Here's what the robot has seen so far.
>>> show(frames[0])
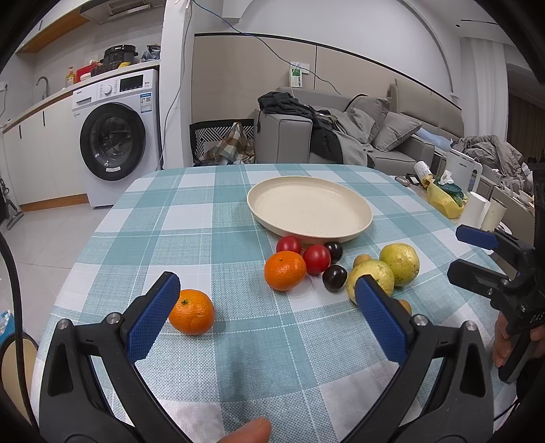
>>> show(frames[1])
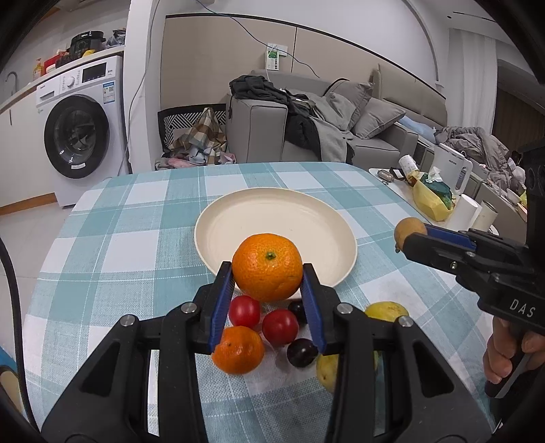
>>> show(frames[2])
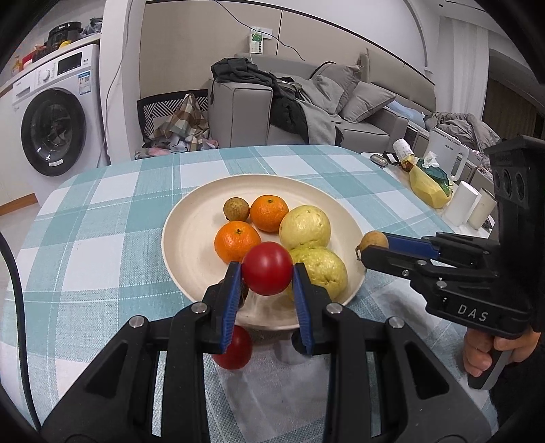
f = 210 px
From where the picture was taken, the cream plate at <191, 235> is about twenty centimetres away.
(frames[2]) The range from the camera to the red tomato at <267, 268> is eleven centimetres.
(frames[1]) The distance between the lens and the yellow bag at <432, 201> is forty-nine centimetres.
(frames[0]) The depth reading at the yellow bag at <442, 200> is fifty-one centimetres.
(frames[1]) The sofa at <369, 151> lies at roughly one hundred thirteen centimetres from the camera.
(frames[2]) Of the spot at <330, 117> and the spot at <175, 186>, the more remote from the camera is the spot at <330, 117>.
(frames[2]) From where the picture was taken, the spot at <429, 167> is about fifty-four centimetres away.
